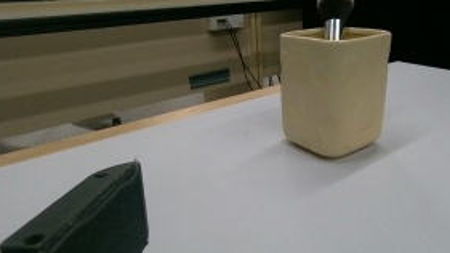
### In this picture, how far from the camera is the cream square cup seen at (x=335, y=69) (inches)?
11.2 in.

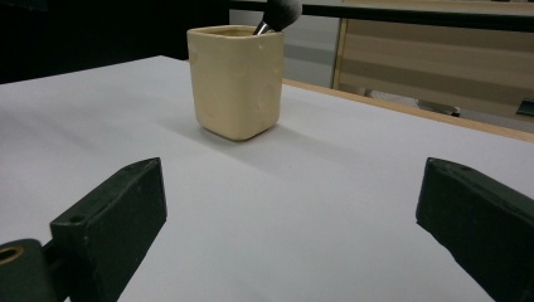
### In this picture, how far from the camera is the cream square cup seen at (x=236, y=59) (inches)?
9.9 in.

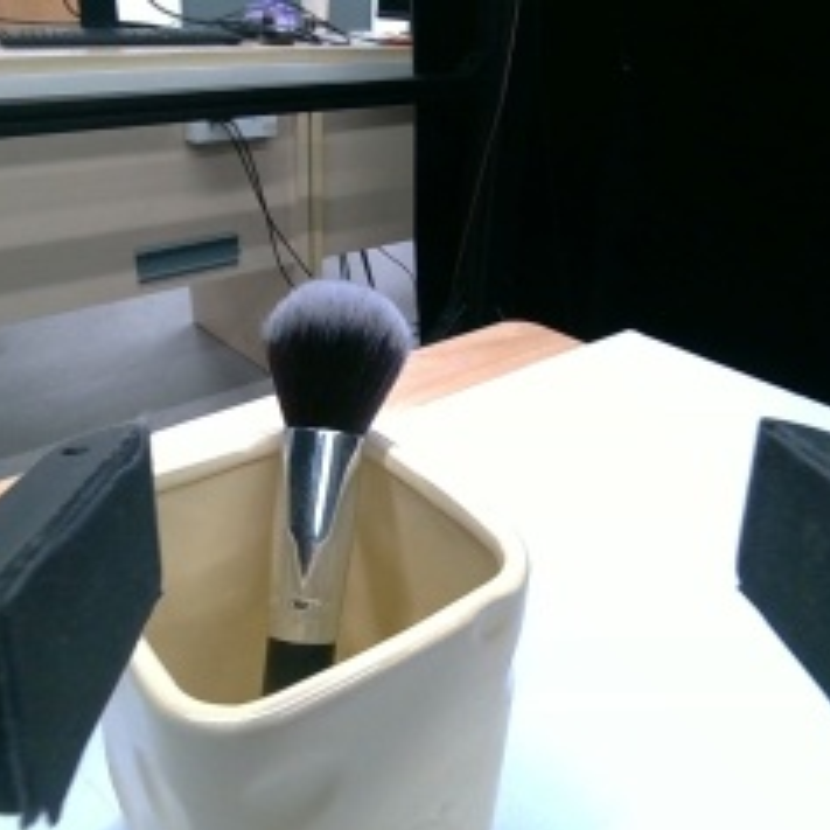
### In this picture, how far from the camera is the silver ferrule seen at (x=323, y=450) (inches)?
7.1 in.

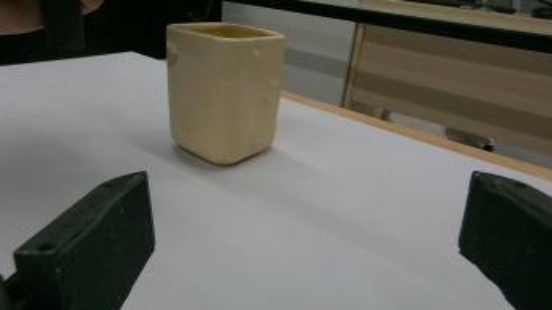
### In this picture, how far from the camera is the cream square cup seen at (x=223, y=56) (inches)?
10.0 in.

